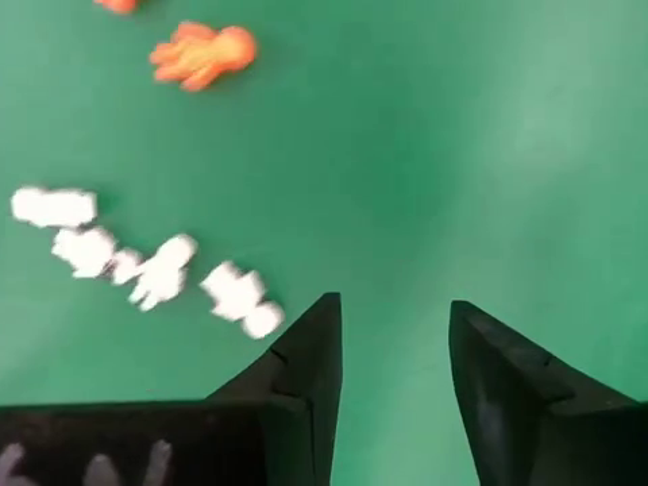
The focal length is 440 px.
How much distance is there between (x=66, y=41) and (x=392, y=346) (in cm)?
18.6

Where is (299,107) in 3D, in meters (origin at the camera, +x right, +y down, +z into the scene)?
(-0.010, -0.055, 0.177)

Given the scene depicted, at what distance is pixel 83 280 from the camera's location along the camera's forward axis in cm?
21.6

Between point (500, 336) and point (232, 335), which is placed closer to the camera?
point (500, 336)

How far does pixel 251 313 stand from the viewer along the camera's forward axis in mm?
199

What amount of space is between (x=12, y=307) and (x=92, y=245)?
0.066m

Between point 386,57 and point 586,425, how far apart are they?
15.1 cm

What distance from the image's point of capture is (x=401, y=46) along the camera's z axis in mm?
165

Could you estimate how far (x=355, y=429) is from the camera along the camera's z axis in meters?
0.209

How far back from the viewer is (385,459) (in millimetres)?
210

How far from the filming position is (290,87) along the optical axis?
0.176m

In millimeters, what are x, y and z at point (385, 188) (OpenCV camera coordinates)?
(25, -22, 179)

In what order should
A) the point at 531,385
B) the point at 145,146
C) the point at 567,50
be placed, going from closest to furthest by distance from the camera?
the point at 531,385 < the point at 567,50 < the point at 145,146

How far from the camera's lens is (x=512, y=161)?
16.7cm

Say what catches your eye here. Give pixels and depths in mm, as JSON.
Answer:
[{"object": "white figurines", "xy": [150, 263], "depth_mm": 202}]

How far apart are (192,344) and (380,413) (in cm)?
9.5

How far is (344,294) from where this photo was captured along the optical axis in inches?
7.61

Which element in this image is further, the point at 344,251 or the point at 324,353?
the point at 344,251
